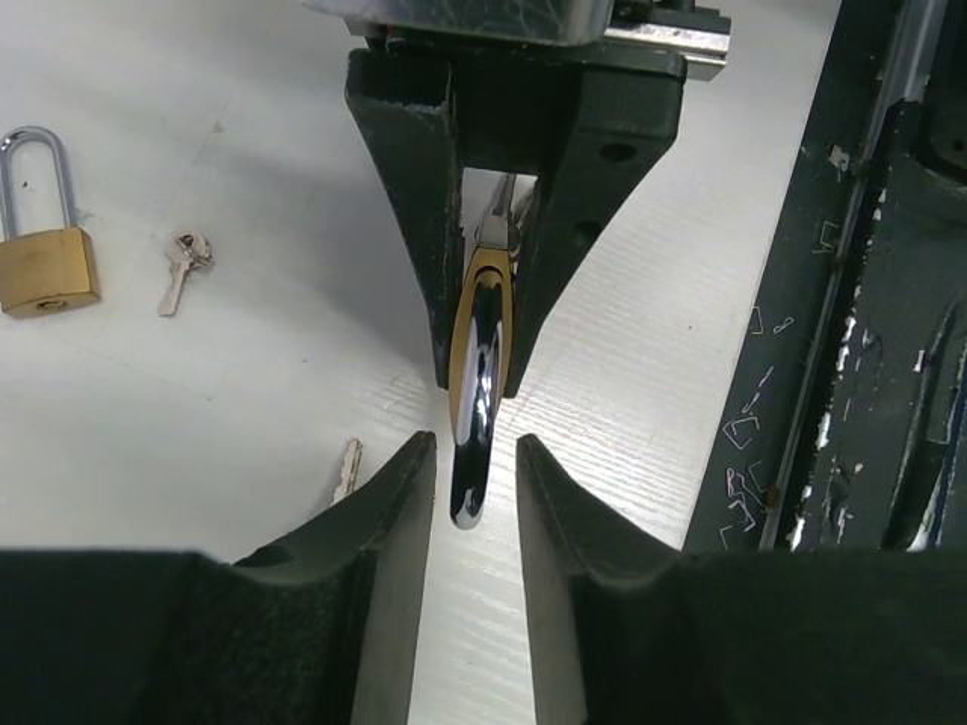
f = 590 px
Relative to the gripper, how far over to the left or right is the key near (189, 252)? (in cm)
=> 11 cm to the left.
closer to the fingers: the shackle or the padlock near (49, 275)
=> The padlock.
Compute the distance along the gripper's forward axis from the finger tips to the key near (189, 252). (in cm)
=> 10 cm.
